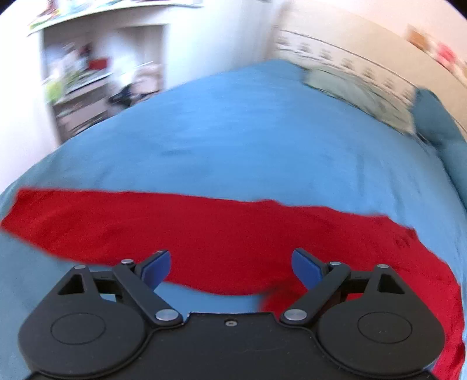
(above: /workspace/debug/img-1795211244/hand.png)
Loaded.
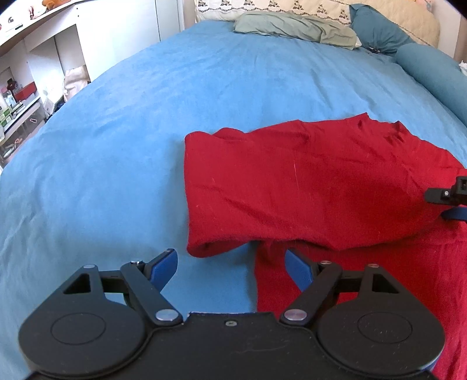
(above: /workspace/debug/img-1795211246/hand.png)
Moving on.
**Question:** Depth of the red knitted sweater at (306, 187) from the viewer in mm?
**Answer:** 202

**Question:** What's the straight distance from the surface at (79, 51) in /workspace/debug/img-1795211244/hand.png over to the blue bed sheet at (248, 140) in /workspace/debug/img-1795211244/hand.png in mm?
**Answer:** 966

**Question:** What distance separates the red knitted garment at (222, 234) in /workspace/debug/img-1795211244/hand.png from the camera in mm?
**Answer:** 281

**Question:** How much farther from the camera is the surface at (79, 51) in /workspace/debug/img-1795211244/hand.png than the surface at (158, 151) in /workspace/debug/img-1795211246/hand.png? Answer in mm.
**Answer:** 396

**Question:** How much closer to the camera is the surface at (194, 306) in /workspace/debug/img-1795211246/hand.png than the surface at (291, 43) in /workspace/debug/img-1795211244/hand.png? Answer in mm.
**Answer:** 1024

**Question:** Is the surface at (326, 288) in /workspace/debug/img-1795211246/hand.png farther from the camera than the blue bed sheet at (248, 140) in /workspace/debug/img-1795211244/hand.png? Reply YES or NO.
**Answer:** NO.

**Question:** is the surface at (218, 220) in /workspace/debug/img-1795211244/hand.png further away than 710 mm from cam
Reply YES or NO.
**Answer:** NO.

